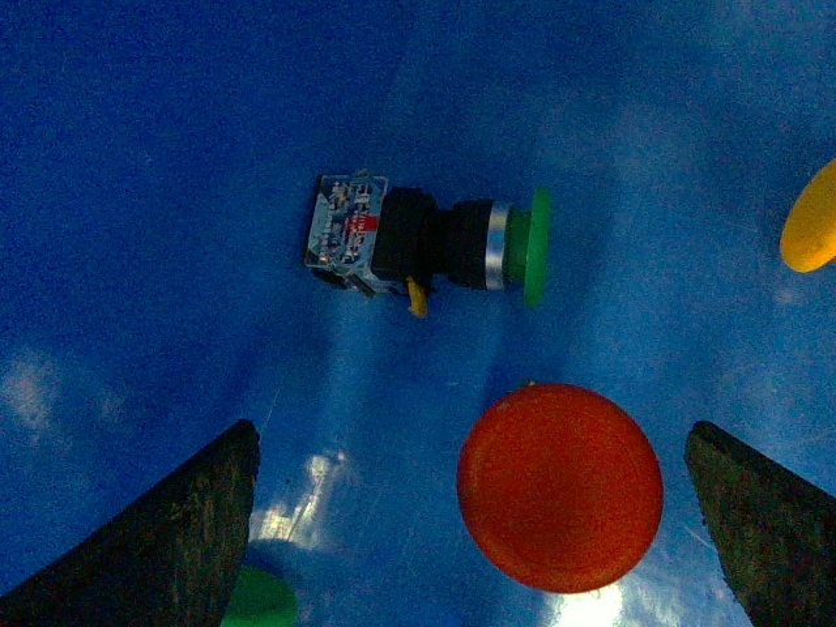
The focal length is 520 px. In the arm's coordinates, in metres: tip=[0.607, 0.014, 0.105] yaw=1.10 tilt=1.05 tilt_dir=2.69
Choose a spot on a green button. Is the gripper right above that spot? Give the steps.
Green button: at (431, 243)
Where the gripper would land: (471, 414)
Error right in the image ≈ -0.007 m
Error up in the image ≈ 0.072 m
Image right, in the arm's axes = (cos(yaw), sin(yaw)) = (cos(1.10), sin(1.10)) = (0.454, 0.891)
Image up, in the arm's axes = (-sin(yaw), cos(yaw)) = (-0.891, 0.454)
Move = error right × image right + error up × image up = -0.007 × (0.454, 0.891) + 0.072 × (-0.891, 0.454) = (-0.067, 0.026) m
New position = tip + move = (0.607, 0.014) + (-0.067, 0.026) = (0.540, 0.040) m
Distance to move = √((-0.067)² + 0.026²) = 0.072 m
Lined up (within 0.02 m)? 0.072 ≥ 0.02, so no
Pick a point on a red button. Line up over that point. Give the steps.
Red button: at (561, 487)
Where the gripper would land: (471, 414)
Error right in the image ≈ 0.014 m
Error up in the image ≈ -0.015 m
Image right, in the arm's axes = (cos(yaw), sin(yaw)) = (cos(1.10), sin(1.10)) = (0.454, 0.891)
Image up, in the arm's axes = (-sin(yaw), cos(yaw)) = (-0.891, 0.454)
Move = error right × image right + error up × image up = 0.014 × (0.454, 0.891) + (-0.015) × (-0.891, 0.454) = (0.020, 0.006) m
New position = tip + move = (0.607, 0.014) + (0.020, 0.006) = (0.627, 0.020) m
Distance to move = √(0.020² + 0.006²) = 0.021 m
Lined up to begin with (within 0.02 m)? 0.021 ≥ 0.02, so no
